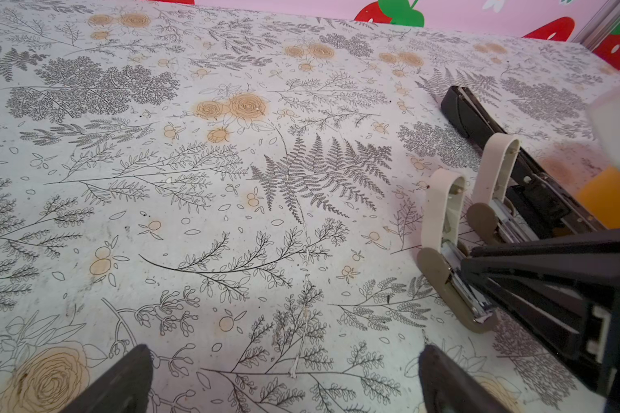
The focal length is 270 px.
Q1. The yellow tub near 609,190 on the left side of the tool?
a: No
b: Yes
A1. a

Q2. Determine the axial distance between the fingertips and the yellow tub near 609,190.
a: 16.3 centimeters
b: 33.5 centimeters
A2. a

